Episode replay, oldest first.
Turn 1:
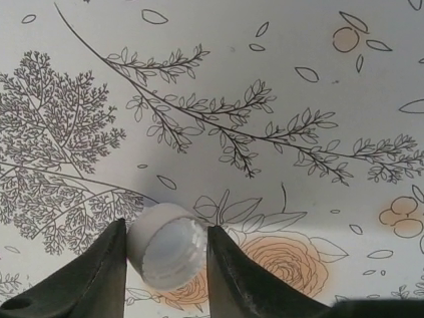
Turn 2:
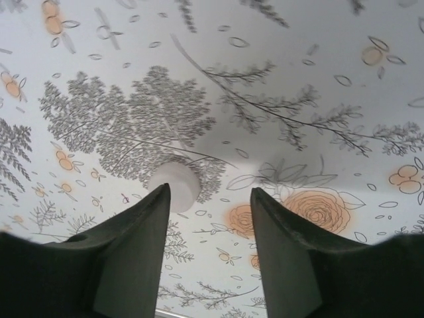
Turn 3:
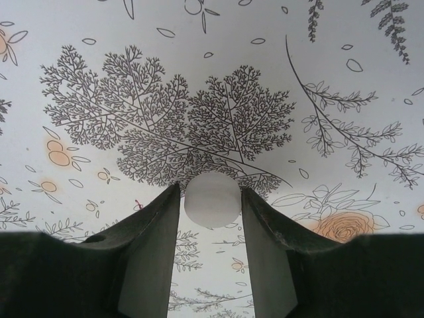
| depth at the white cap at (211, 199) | 5.7 inches |
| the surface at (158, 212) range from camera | 4.0 inches |
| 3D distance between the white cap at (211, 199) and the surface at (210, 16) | 3.5 inches |
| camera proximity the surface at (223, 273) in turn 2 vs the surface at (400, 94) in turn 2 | the surface at (400, 94) in turn 2 |
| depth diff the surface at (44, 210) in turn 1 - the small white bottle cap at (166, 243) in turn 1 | 1.0 inches |
